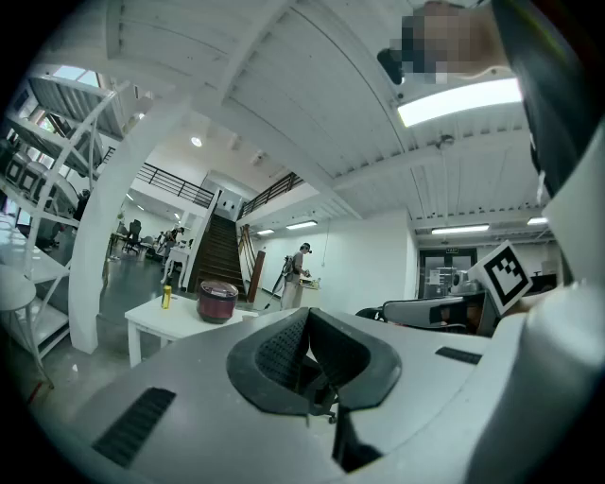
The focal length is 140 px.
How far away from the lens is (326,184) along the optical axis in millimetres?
2192

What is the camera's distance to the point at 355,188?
2.424 metres

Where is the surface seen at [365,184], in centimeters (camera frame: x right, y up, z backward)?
(102.0, 94.9, -225.1)

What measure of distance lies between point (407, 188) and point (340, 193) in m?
1.161

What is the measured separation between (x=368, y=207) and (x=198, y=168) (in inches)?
297.08

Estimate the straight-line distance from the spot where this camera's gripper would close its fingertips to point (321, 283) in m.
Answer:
3.467

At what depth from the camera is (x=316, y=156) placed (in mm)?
1932

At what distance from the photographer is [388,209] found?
2.705 m

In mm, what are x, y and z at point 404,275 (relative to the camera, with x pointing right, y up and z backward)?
(1713, -621, -2162)

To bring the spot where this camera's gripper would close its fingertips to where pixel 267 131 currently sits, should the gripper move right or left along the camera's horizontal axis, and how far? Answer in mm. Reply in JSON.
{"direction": "left", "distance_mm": 501}

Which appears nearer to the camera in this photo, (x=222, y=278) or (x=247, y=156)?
(x=222, y=278)

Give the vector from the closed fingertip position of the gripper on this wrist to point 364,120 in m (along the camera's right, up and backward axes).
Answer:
(0.635, 1.369, -1.117)

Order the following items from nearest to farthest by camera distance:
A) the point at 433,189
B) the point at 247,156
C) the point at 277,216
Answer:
the point at 433,189
the point at 277,216
the point at 247,156

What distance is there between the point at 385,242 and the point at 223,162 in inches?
311.54

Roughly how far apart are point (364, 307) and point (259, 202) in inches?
194.76

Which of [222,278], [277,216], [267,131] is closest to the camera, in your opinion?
[267,131]

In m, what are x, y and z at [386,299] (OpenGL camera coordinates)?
(1.441, -1.065, -2.254)

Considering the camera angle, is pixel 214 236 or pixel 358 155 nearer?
pixel 358 155

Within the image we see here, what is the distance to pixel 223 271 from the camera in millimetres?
3440

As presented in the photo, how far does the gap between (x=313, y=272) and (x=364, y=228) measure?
1.719m

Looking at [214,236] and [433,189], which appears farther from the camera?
[214,236]

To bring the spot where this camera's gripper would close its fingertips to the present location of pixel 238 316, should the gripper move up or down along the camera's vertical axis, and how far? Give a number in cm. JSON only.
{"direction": "down", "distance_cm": 54.3}

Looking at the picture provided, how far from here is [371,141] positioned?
1454 millimetres

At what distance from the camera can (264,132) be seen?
1508 mm

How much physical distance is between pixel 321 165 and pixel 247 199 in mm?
7338

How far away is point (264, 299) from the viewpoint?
3869 millimetres

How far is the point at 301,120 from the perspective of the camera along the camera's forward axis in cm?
140.5
